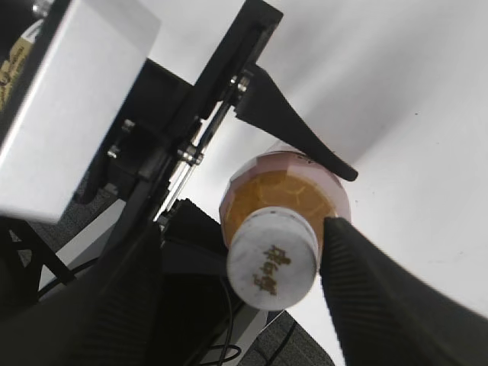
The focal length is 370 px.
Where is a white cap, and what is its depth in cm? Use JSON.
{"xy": [273, 253], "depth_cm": 12.0}
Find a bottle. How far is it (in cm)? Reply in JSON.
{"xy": [278, 200], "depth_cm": 15.7}
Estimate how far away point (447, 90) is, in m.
0.302
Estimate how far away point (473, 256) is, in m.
0.316
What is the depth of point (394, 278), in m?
0.083
